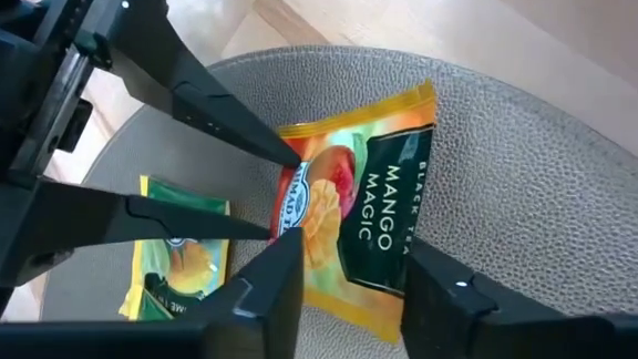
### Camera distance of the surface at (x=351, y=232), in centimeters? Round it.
12

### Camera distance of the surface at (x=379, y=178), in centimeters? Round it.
12

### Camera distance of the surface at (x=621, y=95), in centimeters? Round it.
10

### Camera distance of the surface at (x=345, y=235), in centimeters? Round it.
12

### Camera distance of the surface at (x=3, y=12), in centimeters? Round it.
10

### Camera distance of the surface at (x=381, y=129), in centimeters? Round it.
13

